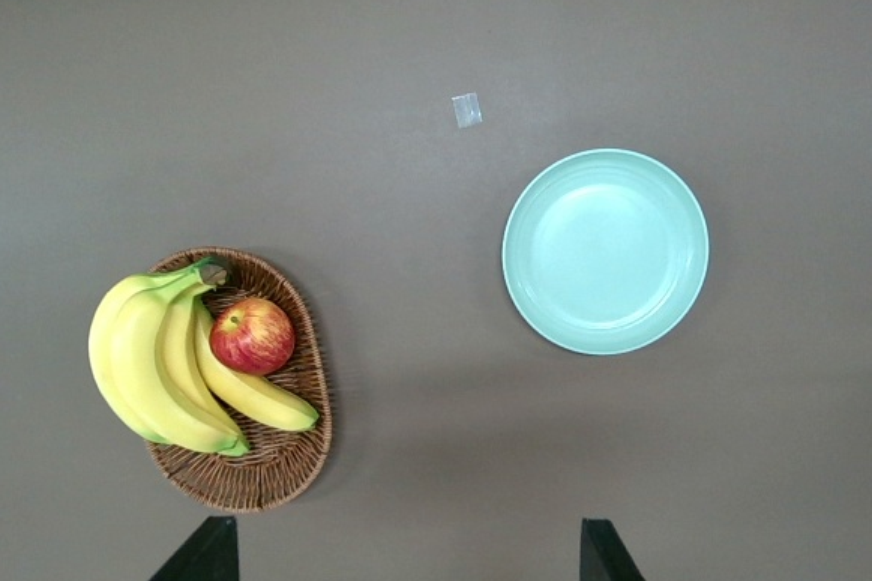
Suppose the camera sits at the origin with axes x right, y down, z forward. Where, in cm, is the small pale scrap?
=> 2.0, -20.3, 56.6
